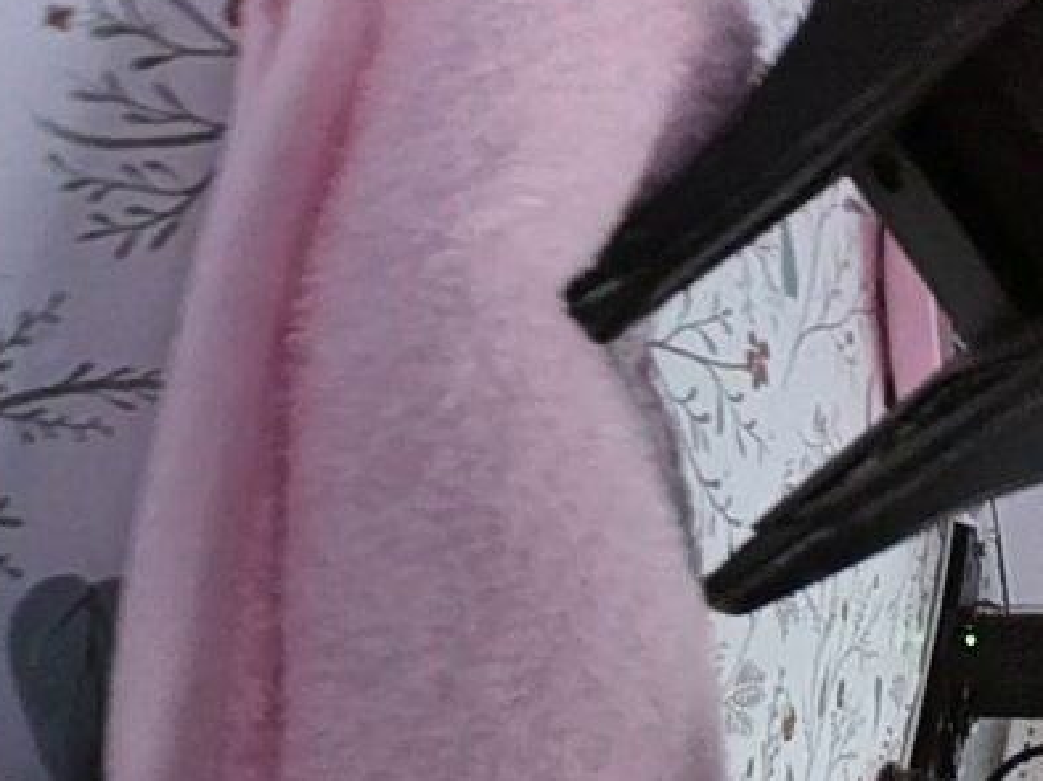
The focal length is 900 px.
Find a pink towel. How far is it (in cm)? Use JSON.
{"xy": [416, 779], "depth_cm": 7.8}
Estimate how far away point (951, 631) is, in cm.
45.1
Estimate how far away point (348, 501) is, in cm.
8.6
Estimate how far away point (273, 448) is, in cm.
9.4
